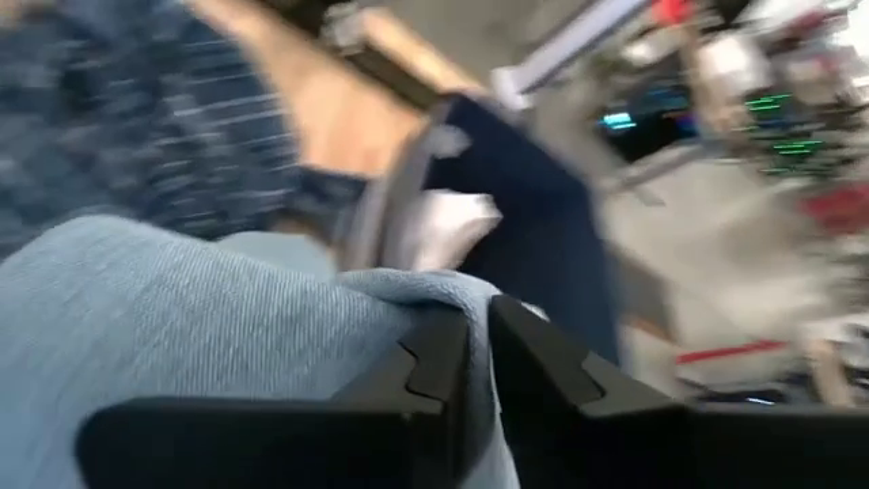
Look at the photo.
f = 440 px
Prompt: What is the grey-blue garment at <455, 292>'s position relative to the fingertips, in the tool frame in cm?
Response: 0.6 left, 1.2 up, 0.8 back

